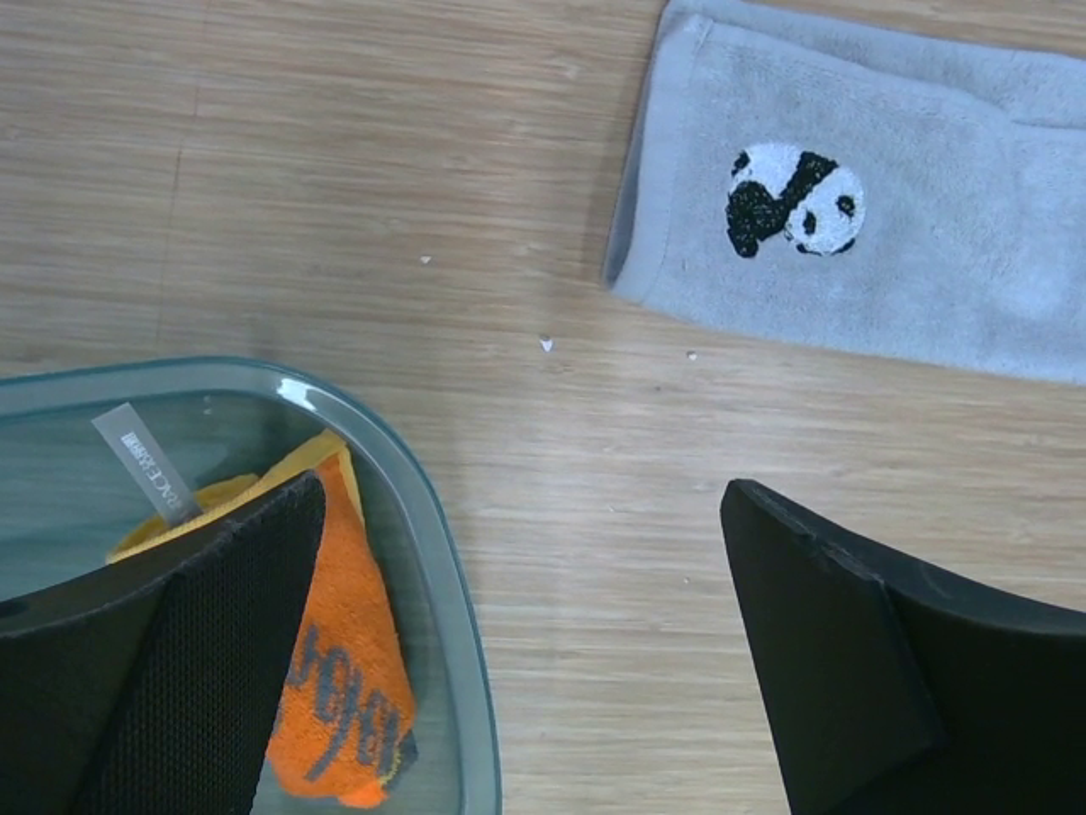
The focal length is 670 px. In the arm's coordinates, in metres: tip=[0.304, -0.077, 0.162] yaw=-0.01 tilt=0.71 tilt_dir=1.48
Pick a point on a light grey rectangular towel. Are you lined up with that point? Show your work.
Light grey rectangular towel: pixel (842, 185)
Going straight down, the gripper lands at: (508, 393)
Error right in the picture ≈ 0.144 m
Error up in the picture ≈ 0.090 m
Picture right, in the arm's axes = (cos(yaw), sin(yaw)) = (cos(-0.01), sin(-0.01)) = (1.000, -0.010)
Picture up, in the arm's axes = (-sin(yaw), cos(yaw)) = (0.010, 1.000)
Move = error right × picture right + error up × picture up = 0.144 × (1.000, -0.010) + 0.090 × (0.010, 1.000) = (0.145, 0.089) m
Target = tip + move = (0.304, -0.077) + (0.145, 0.089) = (0.449, 0.012) m
Distance to move = √(0.145² + 0.089²) = 0.170 m
Lined up (within 0.02 m)? 0.170 ≥ 0.02, so no
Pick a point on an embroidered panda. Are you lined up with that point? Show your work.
Embroidered panda: pixel (789, 191)
Going straight down, the gripper lands at: (508, 393)
Error right in the picture ≈ 0.121 m
Error up in the picture ≈ 0.088 m
Picture right, in the arm's axes = (cos(yaw), sin(yaw)) = (cos(-0.01), sin(-0.01)) = (1.000, -0.010)
Picture up, in the arm's axes = (-sin(yaw), cos(yaw)) = (0.010, 1.000)
Move = error right × picture right + error up × picture up = 0.121 × (1.000, -0.010) + 0.088 × (0.010, 1.000) = (0.122, 0.087) m
Target = tip + move = (0.304, -0.077) + (0.122, 0.087) = (0.426, 0.010) m
Distance to move = √(0.122² + 0.087²) = 0.150 m
Lined up (within 0.02 m)? 0.150 ≥ 0.02, so no
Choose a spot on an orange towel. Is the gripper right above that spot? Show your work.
Orange towel: pixel (341, 742)
Going straight down, the gripper lands at: (508, 393)
Error right in the picture ≈ -0.068 m
Error up in the picture ≈ -0.130 m
Picture right, in the arm's axes = (cos(yaw), sin(yaw)) = (cos(-0.01), sin(-0.01)) = (1.000, -0.010)
Picture up, in the arm's axes = (-sin(yaw), cos(yaw)) = (0.010, 1.000)
Move = error right × picture right + error up × picture up = -0.068 × (1.000, -0.010) + (-0.130) × (0.010, 1.000) = (-0.069, -0.129) m
Target = tip + move = (0.304, -0.077) + (-0.069, -0.129) = (0.235, -0.206) m
Distance to move = √((-0.069)² + (-0.129)²) = 0.146 m
Lined up (within 0.02 m)? 0.146 ≥ 0.02, so no
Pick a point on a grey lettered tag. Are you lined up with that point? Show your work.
Grey lettered tag: pixel (123, 428)
Going straight down, the gripper lands at: (508, 393)
Error right in the picture ≈ -0.128 m
Error up in the picture ≈ 0.000 m
Picture right, in the arm's axes = (cos(yaw), sin(yaw)) = (cos(-0.01), sin(-0.01)) = (1.000, -0.010)
Picture up, in the arm's axes = (-sin(yaw), cos(yaw)) = (0.010, 1.000)
Move = error right × picture right + error up × picture up = -0.128 × (1.000, -0.010) + 0.000 × (0.010, 1.000) = (-0.128, 0.001) m
Target = tip + move = (0.304, -0.077) + (-0.128, 0.001) = (0.176, -0.076) m
Distance to move = √((-0.128)² + 0.001²) = 0.128 m
Lined up (within 0.02 m)? 0.128 ≥ 0.02, so no
